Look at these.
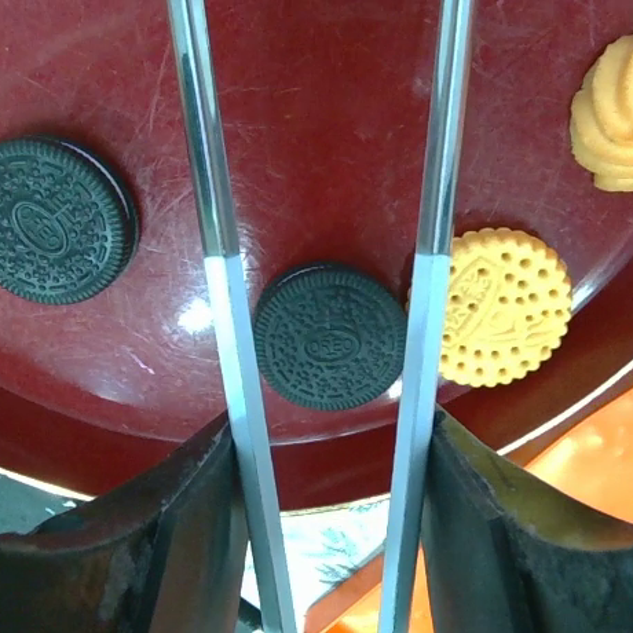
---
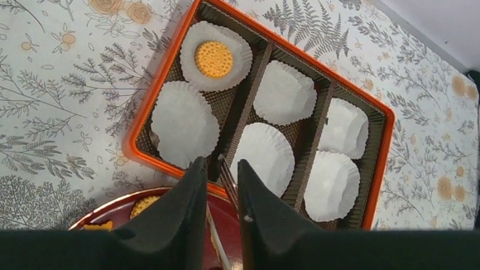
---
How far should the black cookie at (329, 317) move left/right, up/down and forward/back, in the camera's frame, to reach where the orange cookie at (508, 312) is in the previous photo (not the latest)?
Right: 0.051 m, then up: 0.001 m, then back: 0.001 m.

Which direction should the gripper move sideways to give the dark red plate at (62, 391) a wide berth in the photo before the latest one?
Right.

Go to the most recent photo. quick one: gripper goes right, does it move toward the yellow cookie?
Nope.

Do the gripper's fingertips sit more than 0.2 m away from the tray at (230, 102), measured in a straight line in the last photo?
Yep.

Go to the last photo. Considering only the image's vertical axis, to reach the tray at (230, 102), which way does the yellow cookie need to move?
Down.

